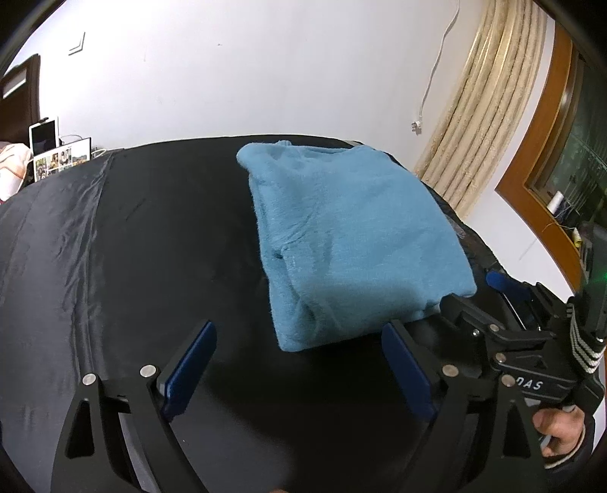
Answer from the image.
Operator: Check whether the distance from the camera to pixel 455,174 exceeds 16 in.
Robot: yes
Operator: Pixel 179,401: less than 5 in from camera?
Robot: yes
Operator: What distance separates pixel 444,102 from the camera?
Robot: 32.0 in
